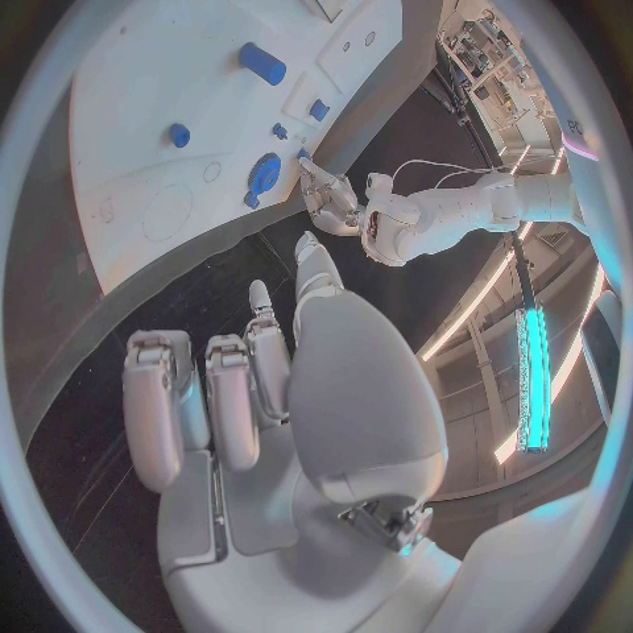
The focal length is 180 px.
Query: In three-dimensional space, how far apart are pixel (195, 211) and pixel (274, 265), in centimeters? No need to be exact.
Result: My estimate is 86 cm.
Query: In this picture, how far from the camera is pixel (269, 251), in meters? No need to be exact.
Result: I'd say 1.01 m.
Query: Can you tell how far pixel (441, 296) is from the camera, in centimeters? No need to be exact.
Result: The depth is 101 cm.
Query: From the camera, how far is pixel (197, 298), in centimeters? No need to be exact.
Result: Somewhere near 67 cm.
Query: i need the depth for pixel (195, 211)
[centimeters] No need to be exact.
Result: Its depth is about 18 cm.
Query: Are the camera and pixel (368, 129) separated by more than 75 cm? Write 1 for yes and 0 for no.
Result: 0
